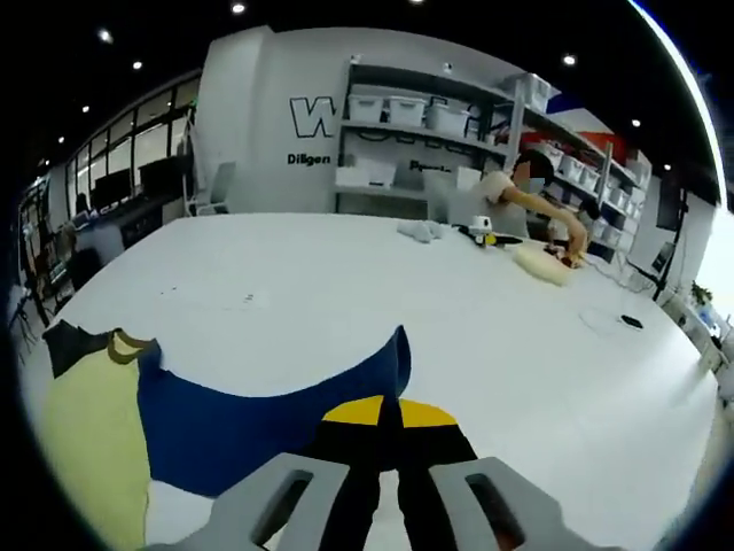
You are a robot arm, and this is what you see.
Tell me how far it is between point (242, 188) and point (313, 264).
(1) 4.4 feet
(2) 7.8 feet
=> (2)
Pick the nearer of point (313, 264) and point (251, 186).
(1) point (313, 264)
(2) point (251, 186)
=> (1)
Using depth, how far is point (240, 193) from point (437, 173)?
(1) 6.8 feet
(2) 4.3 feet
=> (1)
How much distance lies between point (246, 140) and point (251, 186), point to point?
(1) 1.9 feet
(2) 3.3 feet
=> (1)
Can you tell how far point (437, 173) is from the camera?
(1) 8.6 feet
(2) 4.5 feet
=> (2)
